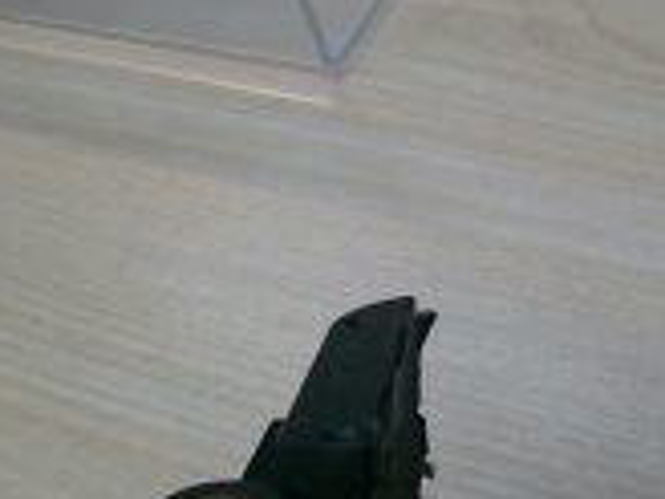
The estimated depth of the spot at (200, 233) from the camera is 18.4 cm.
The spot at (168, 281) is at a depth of 17.9 cm.
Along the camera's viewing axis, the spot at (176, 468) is 15.3 cm out.
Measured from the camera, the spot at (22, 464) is 16.3 cm away.
